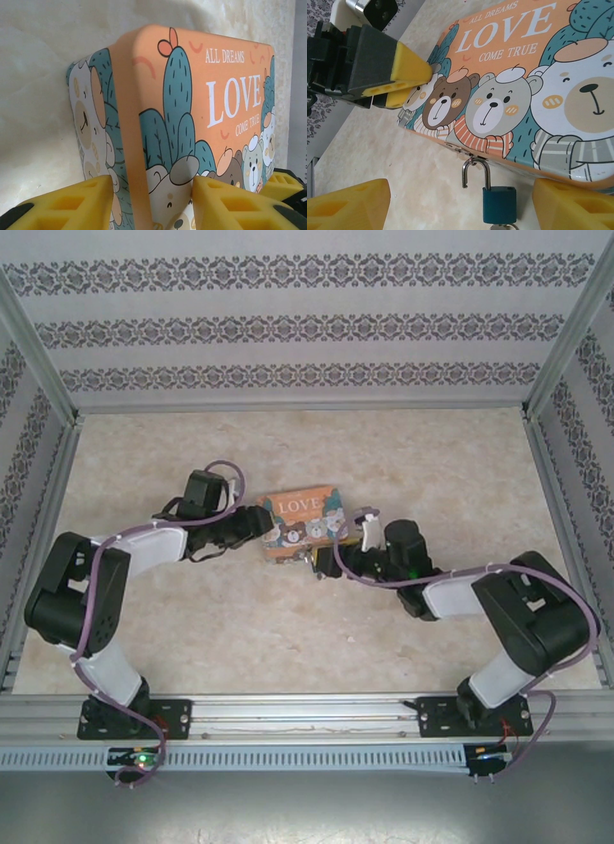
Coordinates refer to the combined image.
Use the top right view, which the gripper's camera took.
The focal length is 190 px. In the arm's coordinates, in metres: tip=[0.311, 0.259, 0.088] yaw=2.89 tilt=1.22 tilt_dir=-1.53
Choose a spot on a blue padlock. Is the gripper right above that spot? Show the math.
Blue padlock: at (499, 204)
Where the gripper would land: (510, 207)
Error right in the image ≈ -0.005 m
Error up in the image ≈ 0.001 m
Image right, in the arm's axes = (cos(yaw), sin(yaw)) = (cos(2.89), sin(2.89)) = (-0.969, 0.249)
Image up, in the arm's axes = (-sin(yaw), cos(yaw)) = (-0.249, -0.969)
Move = error right × image right + error up × image up = -0.005 × (-0.969, 0.249) + 0.001 × (-0.249, -0.969) = (0.005, -0.002) m
Goal = tip + move = (0.311, 0.259) + (0.005, -0.002) = (0.316, 0.257) m
Length of the move = √(0.005² + (-0.002)²) = 0.005 m
Lined up (within 0.02 m)? 0.005 < 0.02, so yes
